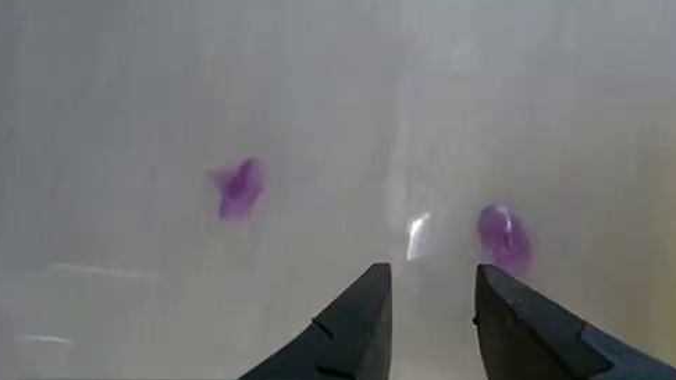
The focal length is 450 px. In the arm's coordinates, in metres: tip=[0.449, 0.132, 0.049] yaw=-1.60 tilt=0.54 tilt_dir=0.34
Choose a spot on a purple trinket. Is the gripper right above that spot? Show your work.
Purple trinket: pixel (505, 237)
Where the gripper would land: (459, 285)
Gap right in the picture ≈ 0.015 m
Gap up in the picture ≈ 0.016 m
Picture right, in the arm's axes = (cos(yaw), sin(yaw)) = (cos(-1.60), sin(-1.60)) = (-0.029, -1.000)
Picture up, in the arm's axes = (-sin(yaw), cos(yaw)) = (1.000, -0.029)
Move = gap right × picture right + gap up × picture up = 0.015 × (-0.029, -1.000) + 0.016 × (1.000, -0.029) = (0.016, -0.015) m
New position = tip + move = (0.449, 0.132) + (0.016, -0.015) = (0.465, 0.117) m
Length of the move = √(0.016² + (-0.015)²) = 0.022 m
Lined up (within 0.02 m)? 0.022 ≥ 0.02, so no
